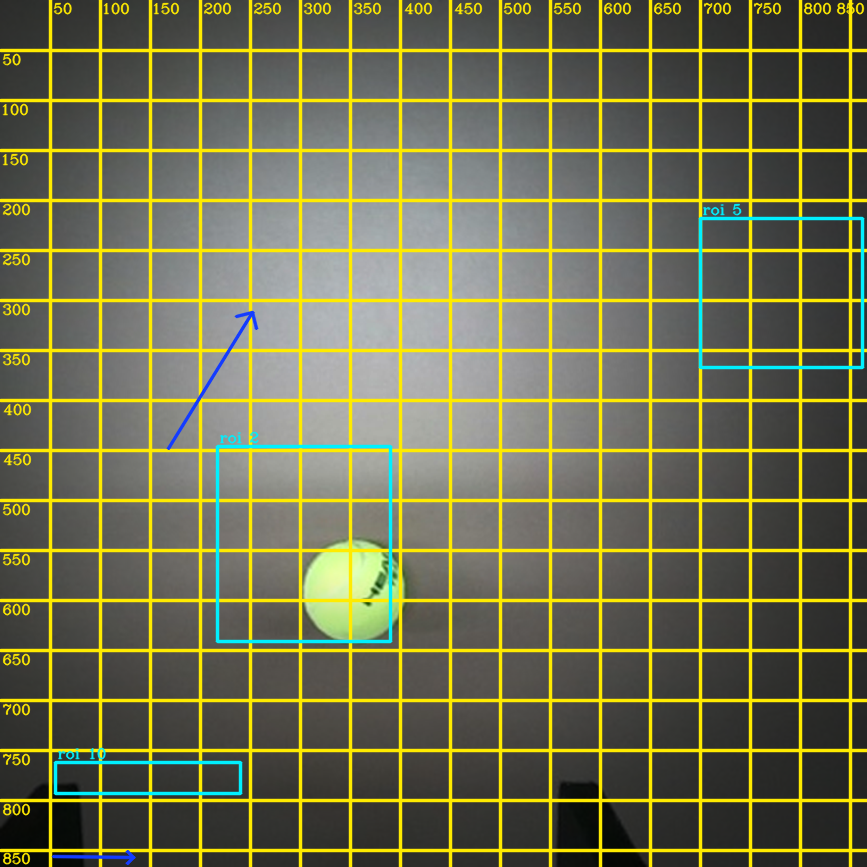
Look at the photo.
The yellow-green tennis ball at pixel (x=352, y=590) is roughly 2.5 in across.
